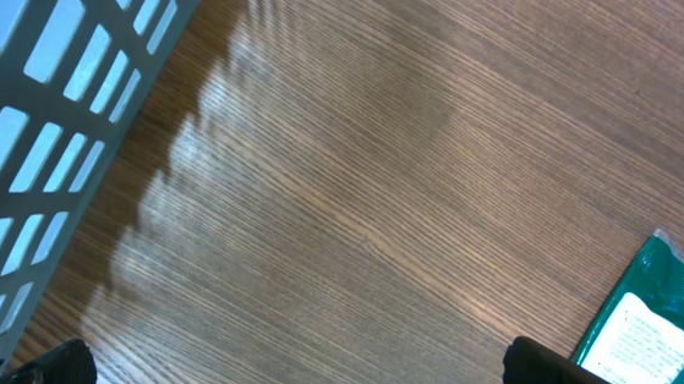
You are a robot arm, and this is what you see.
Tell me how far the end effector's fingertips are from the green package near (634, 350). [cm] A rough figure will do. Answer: 25 centimetres
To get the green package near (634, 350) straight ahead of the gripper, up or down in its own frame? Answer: down
